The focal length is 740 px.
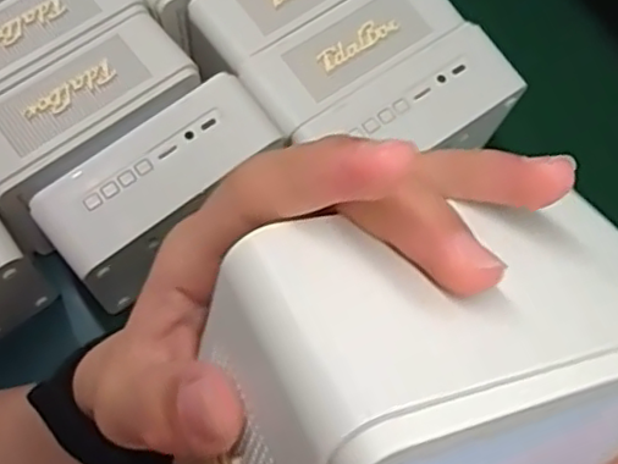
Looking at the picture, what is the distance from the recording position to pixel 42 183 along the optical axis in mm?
400

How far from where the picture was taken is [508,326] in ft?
0.48

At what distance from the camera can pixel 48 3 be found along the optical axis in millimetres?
430

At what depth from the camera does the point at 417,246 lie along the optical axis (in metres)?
0.15

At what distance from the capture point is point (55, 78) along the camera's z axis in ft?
1.36

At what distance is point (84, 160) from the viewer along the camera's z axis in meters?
0.40

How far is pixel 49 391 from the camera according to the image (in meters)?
0.27

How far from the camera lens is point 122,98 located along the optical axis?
0.41 metres

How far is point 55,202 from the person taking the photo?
0.39 metres
